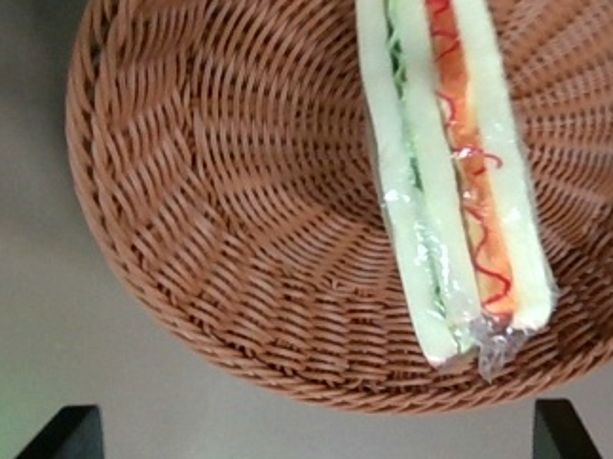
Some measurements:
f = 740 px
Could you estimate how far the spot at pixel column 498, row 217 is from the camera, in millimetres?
roughly 249 mm

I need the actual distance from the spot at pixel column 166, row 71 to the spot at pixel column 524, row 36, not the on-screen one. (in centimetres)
roughly 14.9 cm

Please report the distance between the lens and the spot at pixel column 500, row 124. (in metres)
roughly 0.253 m

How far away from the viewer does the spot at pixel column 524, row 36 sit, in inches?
roughly 11.6 in

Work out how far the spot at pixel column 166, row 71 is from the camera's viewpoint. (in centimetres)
roughly 30.9 cm

